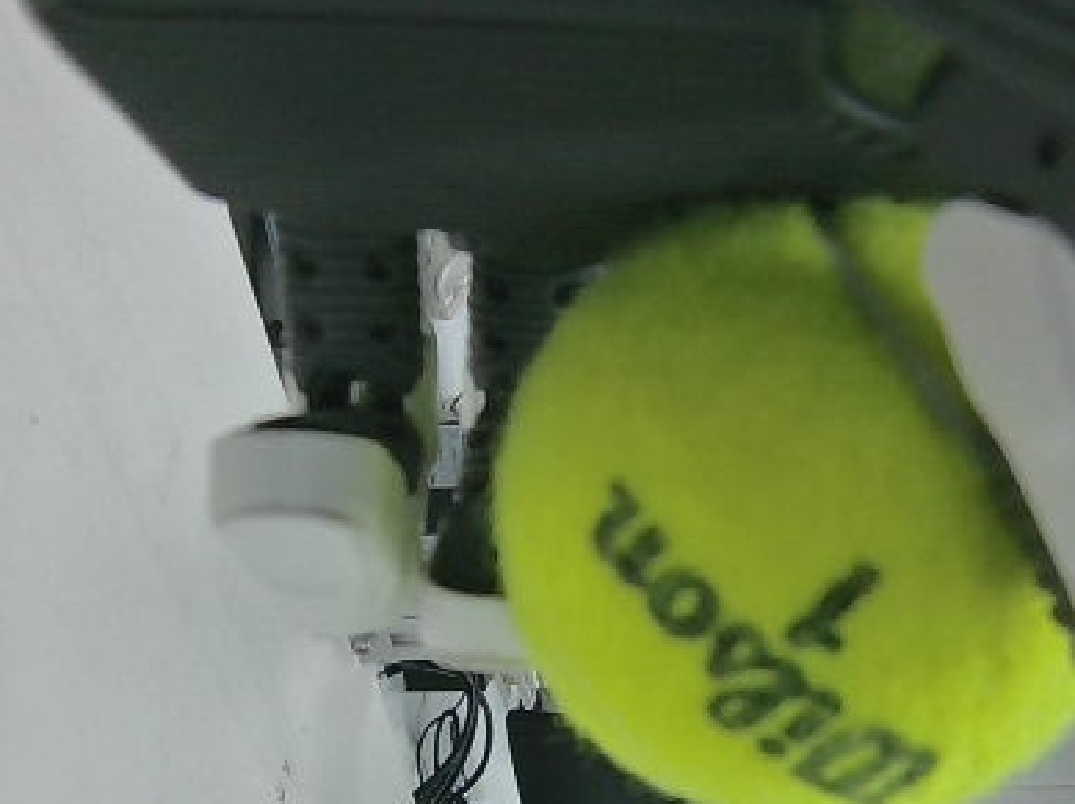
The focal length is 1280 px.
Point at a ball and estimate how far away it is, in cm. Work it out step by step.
Pixel: (777, 595)
Edges: (518, 622), (985, 458)
Span in the image = sqrt((985 - 518)^2 + (622 - 458)^2) = 495 px
True span ≈ 3.9 cm
Depth = focal length * true span / span in the image = 1280 * 3.9 / 495 = 10.1 cm
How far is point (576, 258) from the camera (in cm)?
10.8
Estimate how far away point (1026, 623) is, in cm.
9.6
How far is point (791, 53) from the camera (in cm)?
8.2
